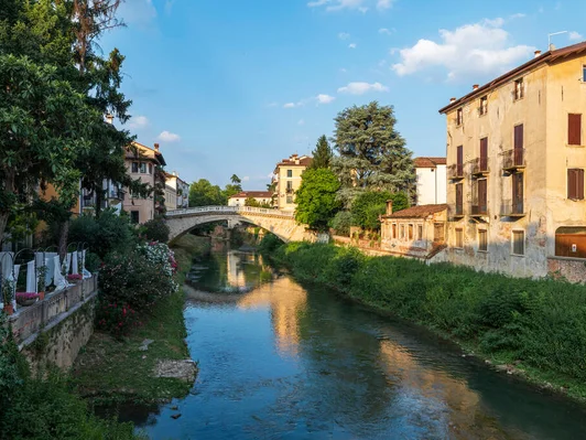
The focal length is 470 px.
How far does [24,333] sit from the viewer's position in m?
8.40

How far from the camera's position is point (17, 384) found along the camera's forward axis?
6.33 m

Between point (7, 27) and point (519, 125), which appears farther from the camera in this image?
point (519, 125)

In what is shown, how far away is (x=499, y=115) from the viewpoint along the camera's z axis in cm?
2313

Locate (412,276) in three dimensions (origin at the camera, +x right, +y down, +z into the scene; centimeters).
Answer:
(598, 281, 2387)

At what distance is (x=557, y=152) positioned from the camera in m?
19.9

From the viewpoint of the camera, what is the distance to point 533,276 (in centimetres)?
2035

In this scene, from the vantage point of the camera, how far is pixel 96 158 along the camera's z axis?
55.3 feet

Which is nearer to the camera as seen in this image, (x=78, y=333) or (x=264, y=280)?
(x=78, y=333)

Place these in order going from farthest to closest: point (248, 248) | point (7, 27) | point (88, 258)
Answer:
point (248, 248)
point (88, 258)
point (7, 27)

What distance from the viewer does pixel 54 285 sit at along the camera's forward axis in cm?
1147

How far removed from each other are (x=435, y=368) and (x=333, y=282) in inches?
679

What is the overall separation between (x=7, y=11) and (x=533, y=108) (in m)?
20.1

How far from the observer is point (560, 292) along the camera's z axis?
1527cm

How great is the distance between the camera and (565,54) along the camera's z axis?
1921cm

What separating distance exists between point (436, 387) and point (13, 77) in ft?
42.2

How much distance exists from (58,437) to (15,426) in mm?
706

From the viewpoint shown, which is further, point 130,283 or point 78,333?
point 130,283

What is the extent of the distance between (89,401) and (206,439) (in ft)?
9.13

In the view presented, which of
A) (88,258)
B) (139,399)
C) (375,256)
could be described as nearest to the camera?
(139,399)

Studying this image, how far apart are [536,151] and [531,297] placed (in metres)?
7.66

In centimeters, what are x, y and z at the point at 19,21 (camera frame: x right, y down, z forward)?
(-800, -579, 1372)

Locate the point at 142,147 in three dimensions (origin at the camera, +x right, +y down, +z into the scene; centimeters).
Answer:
(-1510, -730, 4735)
